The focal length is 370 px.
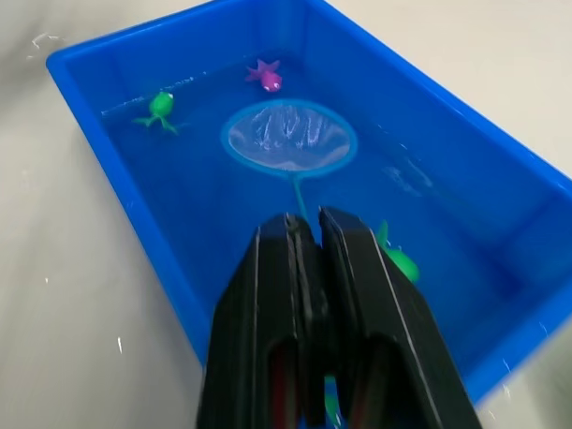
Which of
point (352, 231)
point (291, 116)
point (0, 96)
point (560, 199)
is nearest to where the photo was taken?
point (352, 231)

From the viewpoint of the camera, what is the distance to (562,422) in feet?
0.572

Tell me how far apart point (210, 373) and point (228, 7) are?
0.273 metres

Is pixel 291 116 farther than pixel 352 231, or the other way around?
pixel 291 116

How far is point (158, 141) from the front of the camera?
25.6 cm

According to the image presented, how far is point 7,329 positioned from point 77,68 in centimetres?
16.6

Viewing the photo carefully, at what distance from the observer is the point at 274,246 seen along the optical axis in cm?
7.0

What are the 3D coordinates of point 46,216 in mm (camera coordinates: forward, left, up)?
(251, 165, -2)

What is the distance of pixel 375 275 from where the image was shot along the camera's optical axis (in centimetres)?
6.5

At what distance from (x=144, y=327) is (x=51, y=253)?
87mm

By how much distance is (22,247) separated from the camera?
23.9 centimetres

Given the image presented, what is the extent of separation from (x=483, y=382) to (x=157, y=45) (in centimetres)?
27.3

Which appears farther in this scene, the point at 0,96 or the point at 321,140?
the point at 0,96

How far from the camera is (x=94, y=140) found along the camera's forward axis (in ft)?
0.663

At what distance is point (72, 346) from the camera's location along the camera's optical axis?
7.96 inches

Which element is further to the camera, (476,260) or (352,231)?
(476,260)

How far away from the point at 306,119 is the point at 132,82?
13.3 centimetres

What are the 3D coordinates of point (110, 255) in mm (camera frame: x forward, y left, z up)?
(231, 110, -26)

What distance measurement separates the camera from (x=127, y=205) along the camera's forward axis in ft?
0.585

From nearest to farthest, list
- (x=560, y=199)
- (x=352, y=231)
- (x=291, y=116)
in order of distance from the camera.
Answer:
(x=352, y=231), (x=560, y=199), (x=291, y=116)

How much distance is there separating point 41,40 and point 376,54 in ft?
1.161

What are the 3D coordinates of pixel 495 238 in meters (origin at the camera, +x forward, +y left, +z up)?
(0.212, -0.123, -0.014)

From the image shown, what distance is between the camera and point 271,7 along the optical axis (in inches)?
10.90
